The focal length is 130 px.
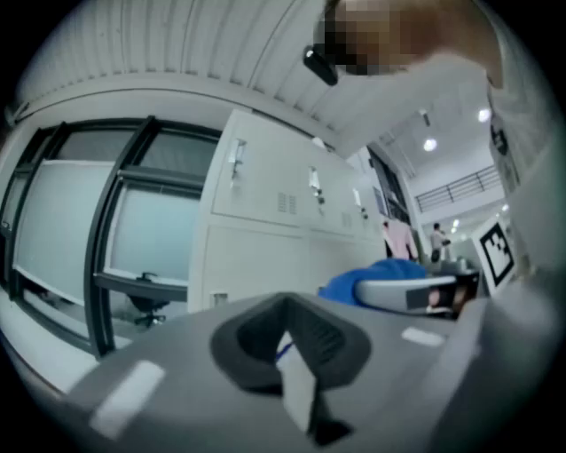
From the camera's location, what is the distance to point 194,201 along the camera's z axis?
3.055 feet

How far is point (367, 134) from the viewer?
1.247 metres

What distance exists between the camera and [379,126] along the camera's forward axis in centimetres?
110.4

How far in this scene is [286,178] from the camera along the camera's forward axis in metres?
0.432

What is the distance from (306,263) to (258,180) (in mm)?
282

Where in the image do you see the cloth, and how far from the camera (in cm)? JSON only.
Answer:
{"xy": [346, 286], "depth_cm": 12.1}

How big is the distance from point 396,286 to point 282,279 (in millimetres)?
280

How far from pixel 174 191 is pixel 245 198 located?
92.9 cm

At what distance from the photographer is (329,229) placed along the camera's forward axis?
46.5 centimetres

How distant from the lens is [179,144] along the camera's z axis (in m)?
1.031

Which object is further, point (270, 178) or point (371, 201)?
point (371, 201)

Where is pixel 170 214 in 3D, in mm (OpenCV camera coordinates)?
(-836, -89, 826)

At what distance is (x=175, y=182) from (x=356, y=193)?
47.90 inches

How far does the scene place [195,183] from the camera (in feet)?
2.923

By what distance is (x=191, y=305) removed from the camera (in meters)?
0.225

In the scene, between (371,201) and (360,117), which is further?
(360,117)

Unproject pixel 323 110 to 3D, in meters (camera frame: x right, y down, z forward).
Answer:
(0.463, -1.339, 1.223)

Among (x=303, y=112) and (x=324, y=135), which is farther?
(x=324, y=135)
